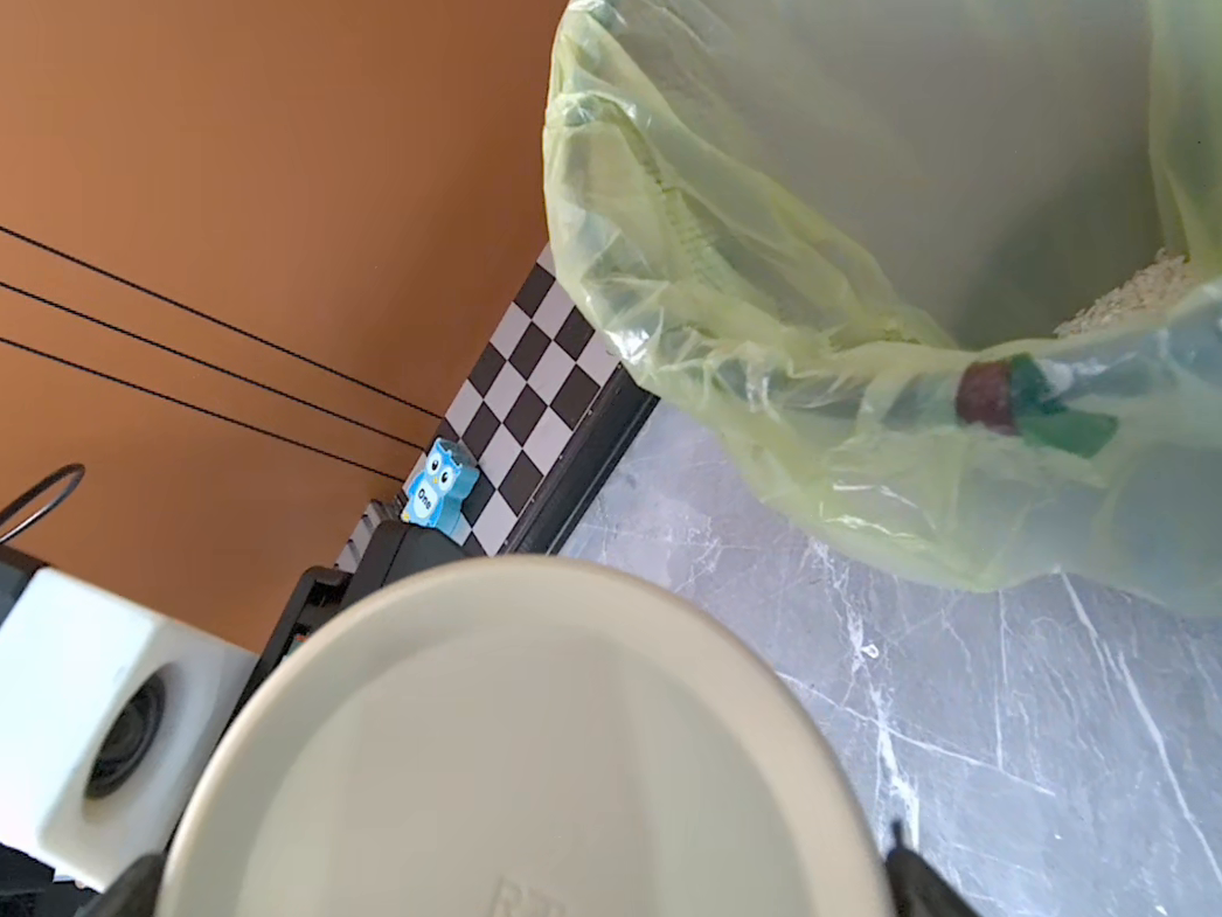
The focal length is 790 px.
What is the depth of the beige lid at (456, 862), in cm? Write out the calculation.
Physical size: about 7.1 cm
Edge pixels: (168, 862), (877, 862)
Apparent size = 877 - 168 = 709 px
Distance from the camera = focal length * physical size / apparent size = 790 * 7.1 / 709 = 7.9 cm
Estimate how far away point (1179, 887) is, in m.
0.293
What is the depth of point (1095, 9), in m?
0.260
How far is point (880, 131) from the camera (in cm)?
29.2
